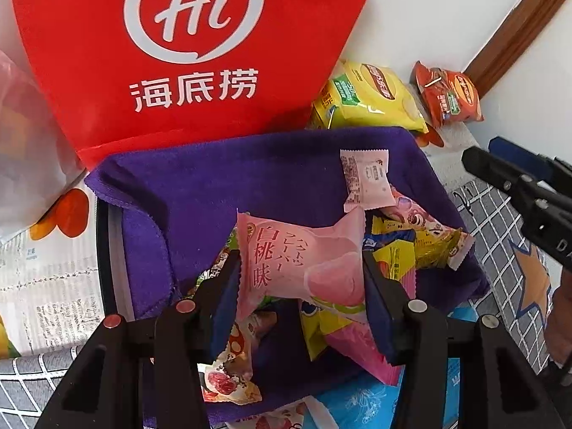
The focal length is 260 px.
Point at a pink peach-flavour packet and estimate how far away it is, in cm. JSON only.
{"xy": [288, 261], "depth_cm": 10.3}
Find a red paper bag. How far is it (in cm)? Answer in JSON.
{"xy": [172, 20], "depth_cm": 11.3}
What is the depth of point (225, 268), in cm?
9.6
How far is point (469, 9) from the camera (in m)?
0.289
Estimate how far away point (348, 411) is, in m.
0.115
